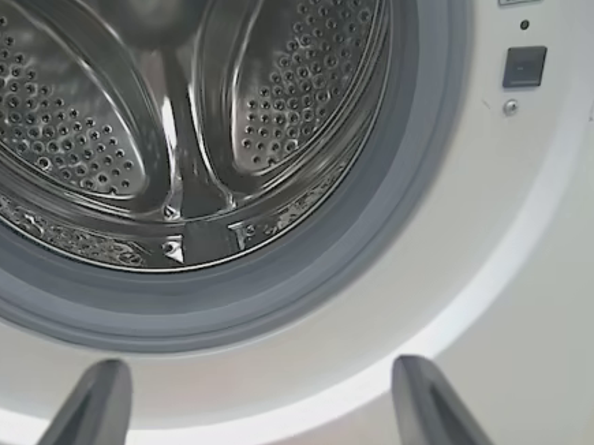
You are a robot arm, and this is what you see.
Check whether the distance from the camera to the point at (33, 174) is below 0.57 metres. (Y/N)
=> Y
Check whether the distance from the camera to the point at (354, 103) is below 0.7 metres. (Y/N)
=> Y
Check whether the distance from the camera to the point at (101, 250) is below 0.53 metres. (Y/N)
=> Y
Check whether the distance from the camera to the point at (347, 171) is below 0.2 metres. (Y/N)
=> N
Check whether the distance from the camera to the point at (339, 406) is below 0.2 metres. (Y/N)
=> N
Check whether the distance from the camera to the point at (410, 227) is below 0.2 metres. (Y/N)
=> N
